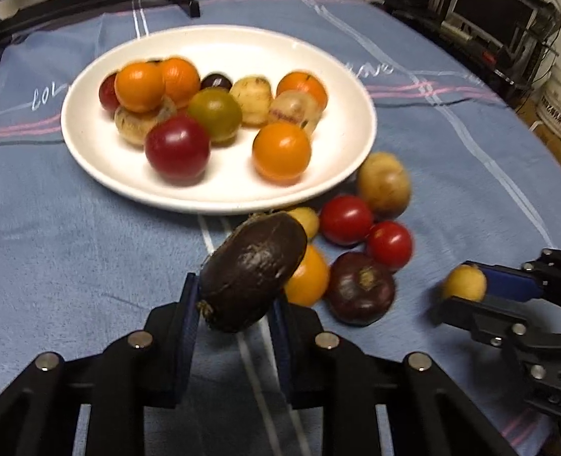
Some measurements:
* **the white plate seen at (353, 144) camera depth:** 22.2 cm
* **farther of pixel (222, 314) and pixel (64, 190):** Pixel (64, 190)
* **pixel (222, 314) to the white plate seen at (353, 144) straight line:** 16.9 cm
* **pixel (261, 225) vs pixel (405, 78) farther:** Pixel (405, 78)
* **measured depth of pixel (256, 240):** 10.0 cm
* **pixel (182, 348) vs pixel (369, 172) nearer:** Pixel (182, 348)
